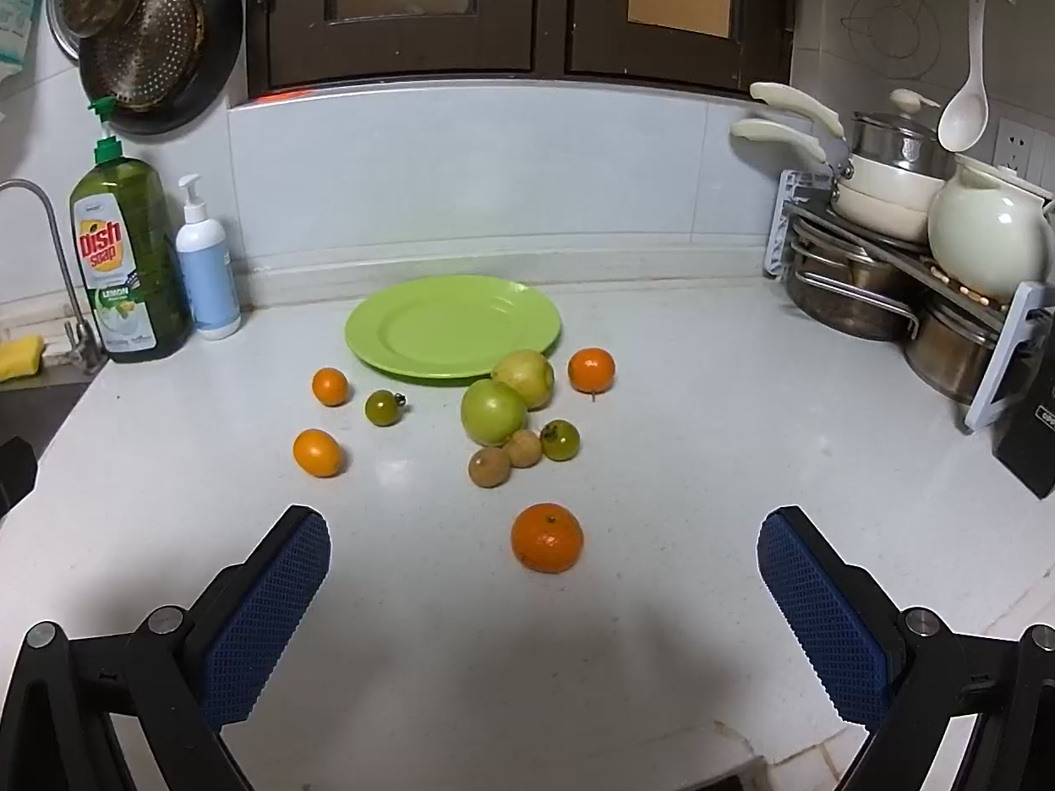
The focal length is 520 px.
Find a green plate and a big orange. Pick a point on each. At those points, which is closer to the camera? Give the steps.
Green plate: pixel (435, 327), depth: about 53.8 cm
Big orange: pixel (548, 537), depth: about 28.1 cm
Compare the depths: 28.1 < 53.8
Answer: big orange
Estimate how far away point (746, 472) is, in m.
0.37
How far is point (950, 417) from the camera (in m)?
0.43
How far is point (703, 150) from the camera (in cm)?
62.9
